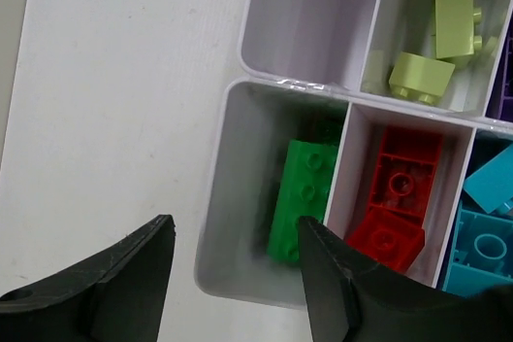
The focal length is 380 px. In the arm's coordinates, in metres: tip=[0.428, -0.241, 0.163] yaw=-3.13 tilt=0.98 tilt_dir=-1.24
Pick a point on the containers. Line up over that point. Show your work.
Containers: at (225, 235)
Spot straight below the gripper: (280, 214)
Error right in the image ≈ -0.019 m
Error up in the image ≈ -0.009 m
Image right, in the arm's axes = (cos(yaw), sin(yaw)) = (cos(-3.13), sin(-3.13)) = (-1.000, -0.012)
Image up, in the arm's axes = (-sin(yaw), cos(yaw)) = (0.012, -1.000)
Move = error right · image right + error up · image up = -0.019 · (-1.000, -0.012) + (-0.009) · (0.012, -1.000) = (0.019, 0.009) m
Goal = tip + move = (0.428, -0.241) + (0.019, 0.009) = (0.447, -0.232) m
Length of the move = √(0.019² + 0.009²) = 0.021 m
Lined up already (within 0.02 m)? 0.021 ≥ 0.02, so no
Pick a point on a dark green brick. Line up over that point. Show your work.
Dark green brick: at (304, 199)
Spot straight below the gripper: (280, 214)
Error right in the image ≈ 0.012 m
Error up in the image ≈ 0.008 m
Image right, in the arm's axes = (cos(yaw), sin(yaw)) = (cos(-3.13), sin(-3.13)) = (-1.000, -0.012)
Image up, in the arm's axes = (-sin(yaw), cos(yaw)) = (0.012, -1.000)
Move = error right · image right + error up · image up = 0.012 · (-1.000, -0.012) + 0.008 · (0.012, -1.000) = (-0.012, -0.008) m
Goal = tip + move = (0.428, -0.241) + (-0.012, -0.008) = (0.416, -0.249) m
Length of the move = √((-0.012)² + (-0.008)²) = 0.014 m
Lined up already (within 0.02 m)? 0.014 < 0.02, so yes
